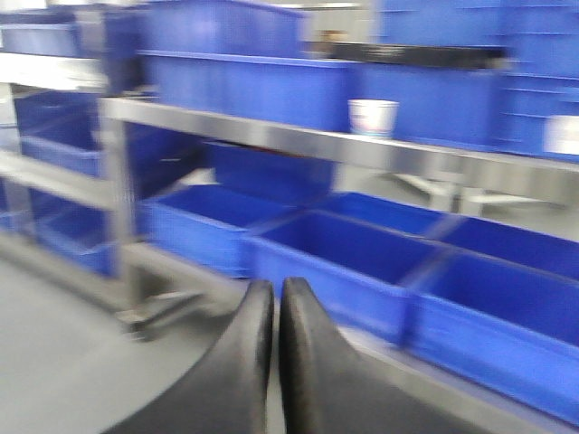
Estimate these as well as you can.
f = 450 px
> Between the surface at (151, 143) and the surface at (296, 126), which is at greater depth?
surface at (151, 143)
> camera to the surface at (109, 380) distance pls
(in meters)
1.54
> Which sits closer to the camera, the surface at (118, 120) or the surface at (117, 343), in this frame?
surface at (118, 120)
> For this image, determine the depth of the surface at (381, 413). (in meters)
0.07
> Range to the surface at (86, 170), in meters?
1.75
